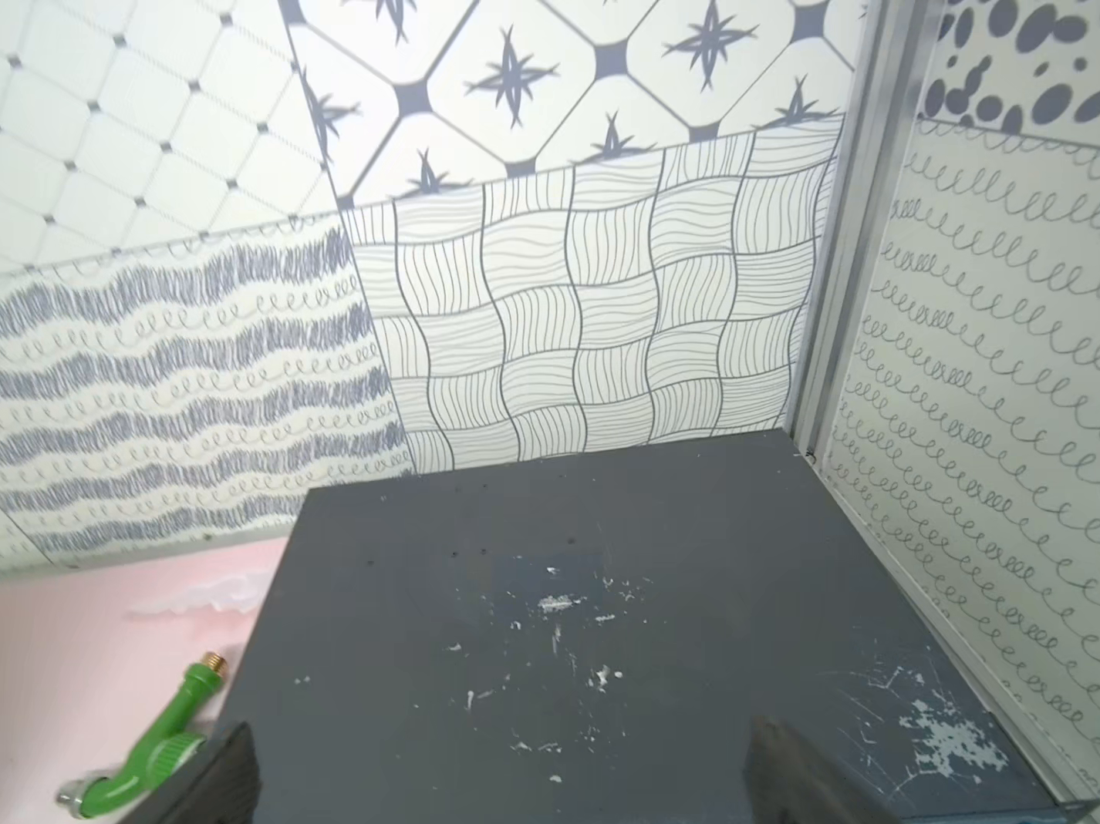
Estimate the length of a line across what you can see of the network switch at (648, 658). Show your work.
Actual span: about 44.5 cm
Opposite edges: (231, 686), (938, 640)
Apparent span = sqrt((938 - 231)^2 + (686 - 640)^2) = 708 px
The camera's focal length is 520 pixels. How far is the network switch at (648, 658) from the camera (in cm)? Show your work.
Distance = focal length * actual span / apparent span = 520 * 44.5 / 708 = 32.7 cm
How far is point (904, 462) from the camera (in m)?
0.433
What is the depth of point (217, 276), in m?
0.412
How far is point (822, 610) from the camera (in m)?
0.331
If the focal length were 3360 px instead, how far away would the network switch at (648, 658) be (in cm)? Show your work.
Distance = focal length * actual span / apparent span = 3360 * 44.5 / 708 = 211.2 cm
